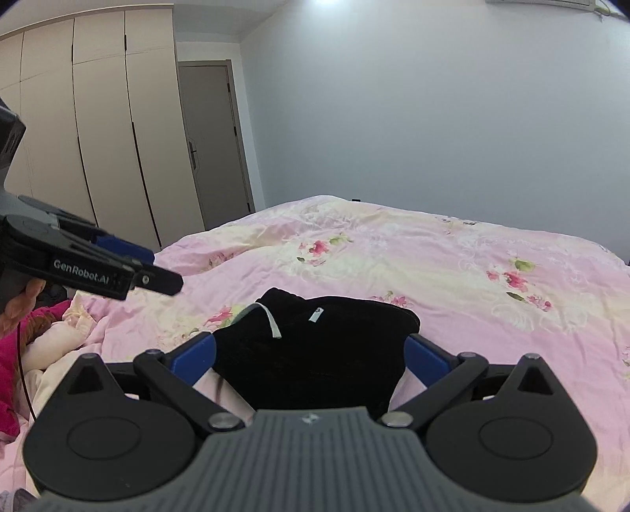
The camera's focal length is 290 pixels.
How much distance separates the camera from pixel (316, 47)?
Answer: approx. 2.03 m
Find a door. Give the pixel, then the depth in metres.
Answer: (213, 142), 2.78 m
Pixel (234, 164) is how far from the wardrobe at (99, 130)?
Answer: approx. 1.71 m
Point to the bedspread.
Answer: (452, 276)
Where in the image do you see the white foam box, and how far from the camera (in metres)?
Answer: not in frame
